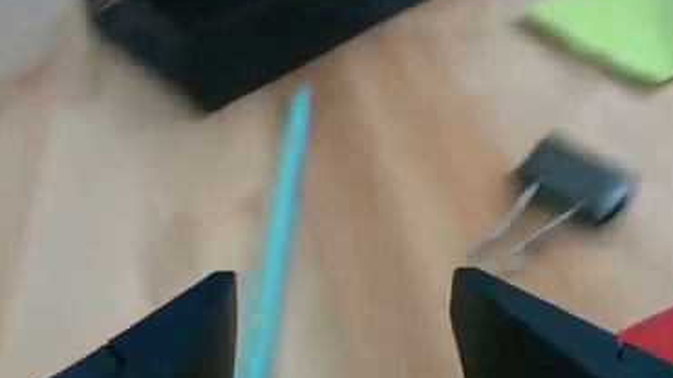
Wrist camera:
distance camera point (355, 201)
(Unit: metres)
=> 0.218 m
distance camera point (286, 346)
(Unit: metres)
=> 0.175 m
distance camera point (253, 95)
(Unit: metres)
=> 0.268 m
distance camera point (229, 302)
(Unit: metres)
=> 0.092 m
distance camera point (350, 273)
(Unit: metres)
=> 0.194 m
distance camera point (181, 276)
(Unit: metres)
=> 0.194 m
